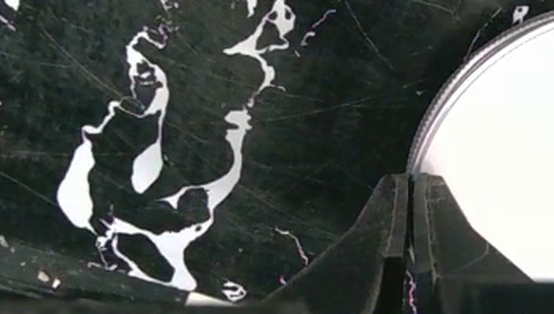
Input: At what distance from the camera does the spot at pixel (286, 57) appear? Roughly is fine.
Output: Looks like 16 cm.
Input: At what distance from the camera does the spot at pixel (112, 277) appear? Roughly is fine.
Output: Looks like 20 cm.
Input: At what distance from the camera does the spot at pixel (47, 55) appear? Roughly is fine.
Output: Looks like 16 cm.
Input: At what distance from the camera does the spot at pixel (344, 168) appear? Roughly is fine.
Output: Looks like 17 cm.
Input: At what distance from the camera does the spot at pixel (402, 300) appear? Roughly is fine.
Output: Looks like 8 cm.
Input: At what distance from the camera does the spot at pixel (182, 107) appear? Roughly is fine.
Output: Looks like 17 cm.
